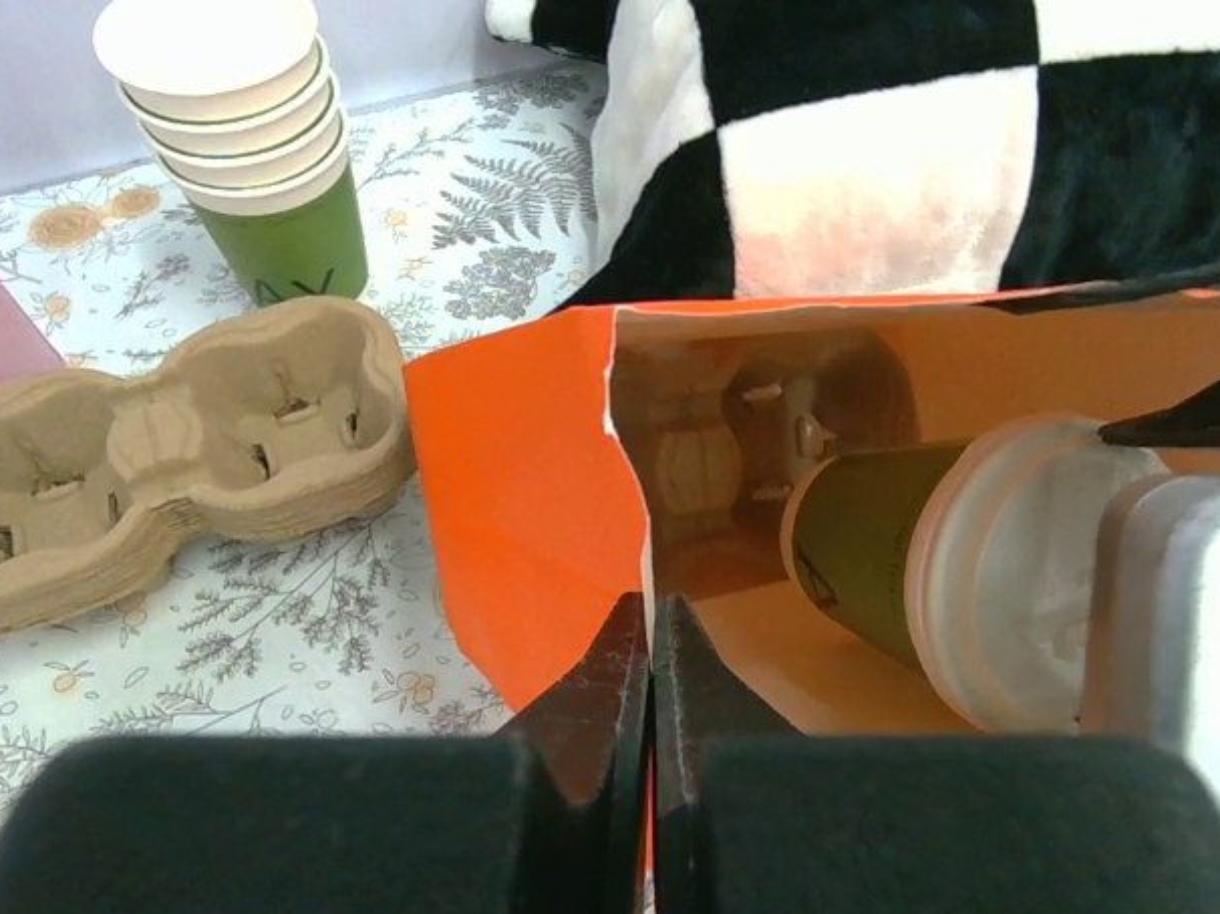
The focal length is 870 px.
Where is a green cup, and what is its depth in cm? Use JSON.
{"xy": [284, 226], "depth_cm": 41.2}
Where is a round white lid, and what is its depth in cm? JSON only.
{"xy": [188, 49], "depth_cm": 36.3}
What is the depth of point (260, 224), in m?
0.406
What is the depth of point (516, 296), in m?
0.510
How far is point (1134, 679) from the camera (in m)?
0.078
